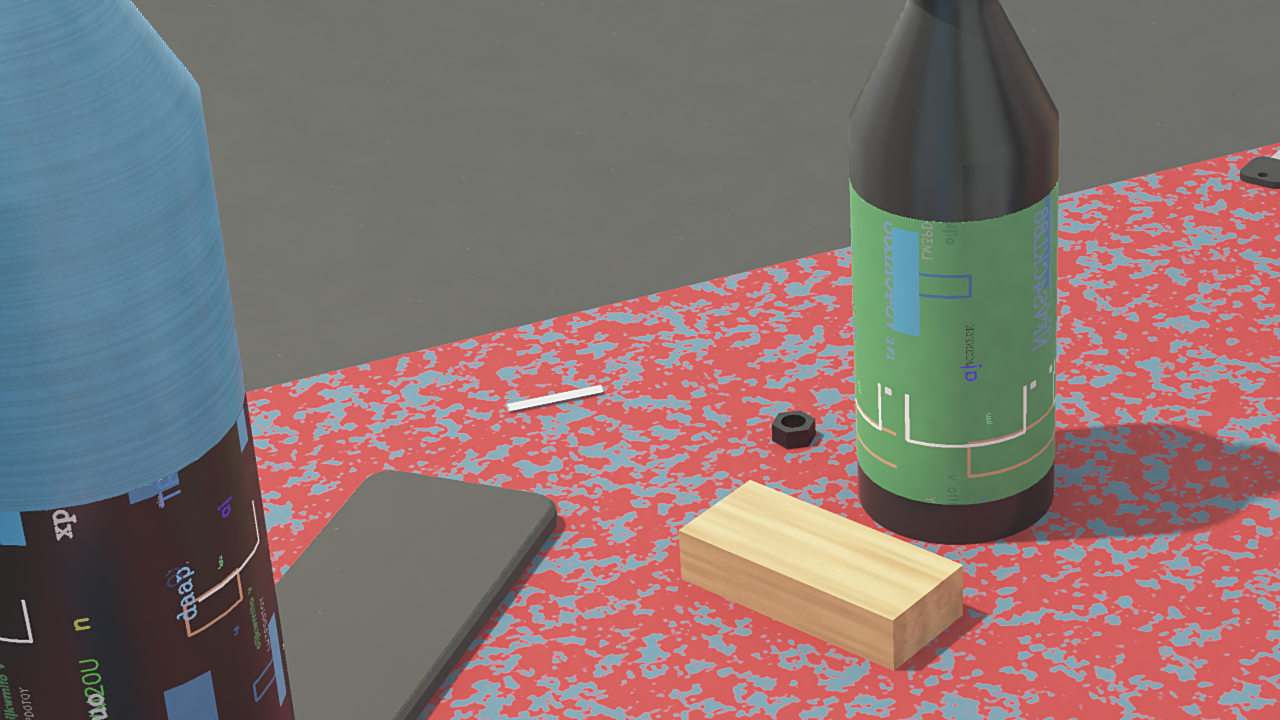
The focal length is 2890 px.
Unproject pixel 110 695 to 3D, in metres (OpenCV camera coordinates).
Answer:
(-0.126, 0.080, 0.685)

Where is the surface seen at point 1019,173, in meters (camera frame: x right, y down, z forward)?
(0.110, -0.054, 0.840)

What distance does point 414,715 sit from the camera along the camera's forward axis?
0.83m

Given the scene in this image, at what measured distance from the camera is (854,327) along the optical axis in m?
0.89

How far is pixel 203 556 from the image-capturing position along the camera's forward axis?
684 millimetres

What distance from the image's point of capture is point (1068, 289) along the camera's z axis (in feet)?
3.40

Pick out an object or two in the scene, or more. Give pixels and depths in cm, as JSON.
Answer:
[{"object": "nut", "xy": [793, 429], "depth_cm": 95.1}, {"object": "block", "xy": [822, 574], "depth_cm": 85.7}]

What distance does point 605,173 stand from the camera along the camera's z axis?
99.76 inches

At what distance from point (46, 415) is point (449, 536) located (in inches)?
10.75

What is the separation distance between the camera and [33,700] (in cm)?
68.5

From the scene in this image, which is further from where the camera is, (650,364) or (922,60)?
(650,364)

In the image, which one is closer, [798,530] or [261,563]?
[261,563]

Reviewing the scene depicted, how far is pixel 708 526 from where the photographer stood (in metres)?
0.88

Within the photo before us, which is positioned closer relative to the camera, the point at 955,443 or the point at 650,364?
the point at 955,443

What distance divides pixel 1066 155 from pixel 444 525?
167.2 cm

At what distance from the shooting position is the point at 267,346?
2302mm

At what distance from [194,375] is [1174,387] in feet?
1.37

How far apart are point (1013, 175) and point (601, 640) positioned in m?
0.18
